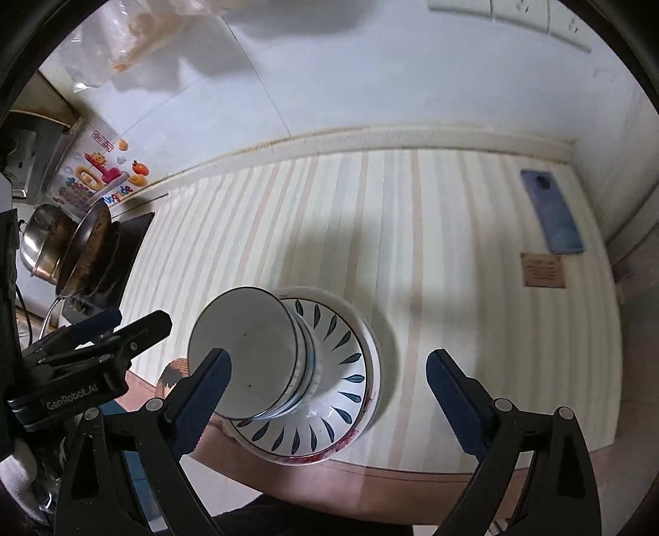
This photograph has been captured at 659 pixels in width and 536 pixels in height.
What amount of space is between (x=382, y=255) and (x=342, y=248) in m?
0.06

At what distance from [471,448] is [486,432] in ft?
0.03

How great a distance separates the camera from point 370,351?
0.761 ft

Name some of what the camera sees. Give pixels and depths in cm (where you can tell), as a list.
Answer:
- striped counter mat [370,231]: 32.7 cm
- white plate [372,355]: 23.0 cm
- leaf-patterned dish [329,383]: 24.2 cm
- small brown card [541,269]: 23.9 cm
- wok [89,247]
- phone [552,214]

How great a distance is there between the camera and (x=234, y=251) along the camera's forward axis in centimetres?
38.4

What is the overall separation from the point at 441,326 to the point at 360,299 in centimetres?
9.9

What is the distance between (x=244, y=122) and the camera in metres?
0.37

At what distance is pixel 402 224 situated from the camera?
1.047ft

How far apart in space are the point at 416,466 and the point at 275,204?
41.6 cm

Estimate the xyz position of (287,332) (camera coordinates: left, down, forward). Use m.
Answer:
(0.030, 0.037, 0.176)

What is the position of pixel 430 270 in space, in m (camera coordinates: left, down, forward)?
(-0.119, -0.012, 0.285)

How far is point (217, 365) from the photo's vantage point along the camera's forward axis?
0.10m

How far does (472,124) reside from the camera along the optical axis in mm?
307

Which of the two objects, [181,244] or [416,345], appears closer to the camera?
[416,345]

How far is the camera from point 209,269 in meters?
0.39

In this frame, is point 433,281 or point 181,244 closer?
point 433,281

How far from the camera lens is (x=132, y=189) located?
54.4 cm

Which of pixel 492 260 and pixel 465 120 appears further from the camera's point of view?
pixel 465 120
